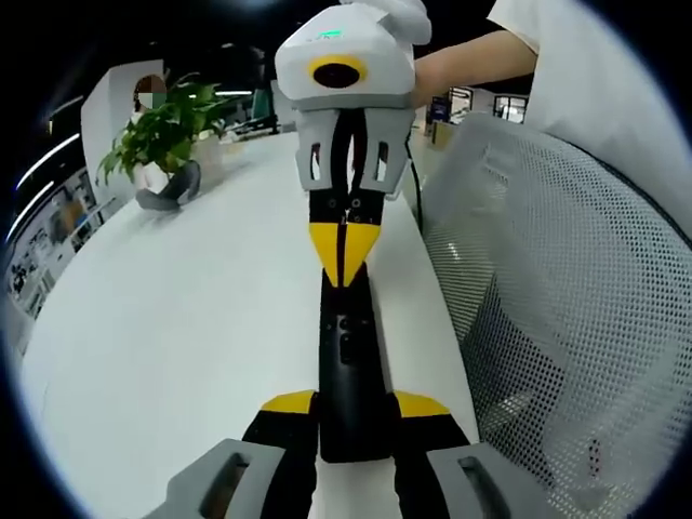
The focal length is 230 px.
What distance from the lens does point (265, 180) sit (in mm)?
425

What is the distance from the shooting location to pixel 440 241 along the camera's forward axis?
255 mm

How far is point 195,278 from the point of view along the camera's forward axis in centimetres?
20.5

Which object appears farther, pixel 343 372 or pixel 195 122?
pixel 195 122

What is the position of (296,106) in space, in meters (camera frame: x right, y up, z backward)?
(-0.042, 0.117, -0.118)

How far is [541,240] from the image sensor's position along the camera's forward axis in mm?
146

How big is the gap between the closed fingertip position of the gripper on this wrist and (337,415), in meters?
0.03

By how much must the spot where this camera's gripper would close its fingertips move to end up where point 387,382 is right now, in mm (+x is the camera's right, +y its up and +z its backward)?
(21, -14, -8)

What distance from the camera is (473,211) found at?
0.716 ft

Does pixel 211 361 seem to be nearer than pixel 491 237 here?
Yes

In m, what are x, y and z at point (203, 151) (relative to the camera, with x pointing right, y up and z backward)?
(-0.364, 0.301, -0.385)

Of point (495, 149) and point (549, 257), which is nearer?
point (549, 257)

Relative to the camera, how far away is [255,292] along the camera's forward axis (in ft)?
0.62

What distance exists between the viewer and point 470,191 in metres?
0.22

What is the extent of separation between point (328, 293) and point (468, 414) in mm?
130

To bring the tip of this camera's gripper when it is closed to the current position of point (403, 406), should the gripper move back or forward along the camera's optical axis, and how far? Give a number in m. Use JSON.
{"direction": "back", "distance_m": 0.035}

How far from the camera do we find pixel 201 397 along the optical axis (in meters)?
0.12

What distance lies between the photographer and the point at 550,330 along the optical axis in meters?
0.13

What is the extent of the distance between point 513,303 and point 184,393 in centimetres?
27.4

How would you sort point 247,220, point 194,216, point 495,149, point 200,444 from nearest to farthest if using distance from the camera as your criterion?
point 200,444 < point 495,149 < point 247,220 < point 194,216

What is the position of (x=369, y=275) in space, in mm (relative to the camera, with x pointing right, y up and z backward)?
(10, 4, -203)

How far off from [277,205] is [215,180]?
32.8 cm

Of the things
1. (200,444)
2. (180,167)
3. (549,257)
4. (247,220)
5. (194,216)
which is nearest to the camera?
(200,444)

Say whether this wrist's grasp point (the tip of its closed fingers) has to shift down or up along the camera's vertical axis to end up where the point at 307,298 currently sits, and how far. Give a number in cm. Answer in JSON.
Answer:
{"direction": "up", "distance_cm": 3.4}

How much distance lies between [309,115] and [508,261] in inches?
8.04

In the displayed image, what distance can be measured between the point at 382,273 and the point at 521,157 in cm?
18.6

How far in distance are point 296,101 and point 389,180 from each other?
0.08 meters
